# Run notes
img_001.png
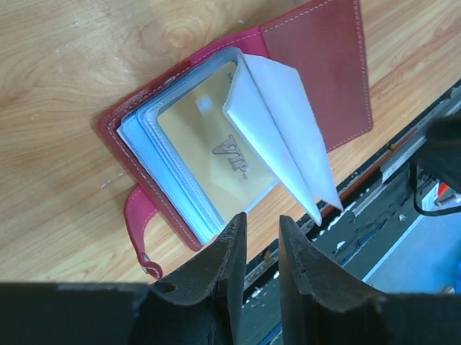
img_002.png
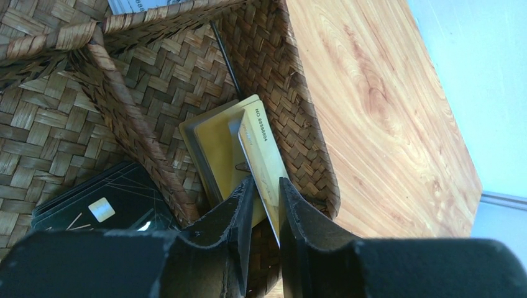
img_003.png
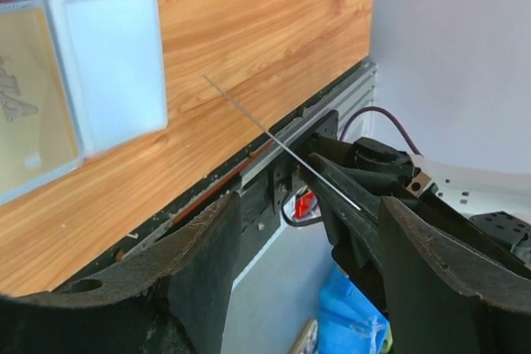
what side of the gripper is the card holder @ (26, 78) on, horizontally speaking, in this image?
left

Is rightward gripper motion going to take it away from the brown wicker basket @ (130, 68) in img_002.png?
yep

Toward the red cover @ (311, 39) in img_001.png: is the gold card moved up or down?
up

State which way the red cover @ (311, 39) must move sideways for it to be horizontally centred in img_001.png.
left

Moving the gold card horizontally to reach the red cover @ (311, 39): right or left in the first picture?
right

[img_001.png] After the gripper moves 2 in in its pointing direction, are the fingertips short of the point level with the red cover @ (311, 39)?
yep

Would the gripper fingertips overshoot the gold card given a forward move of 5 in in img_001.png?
yep

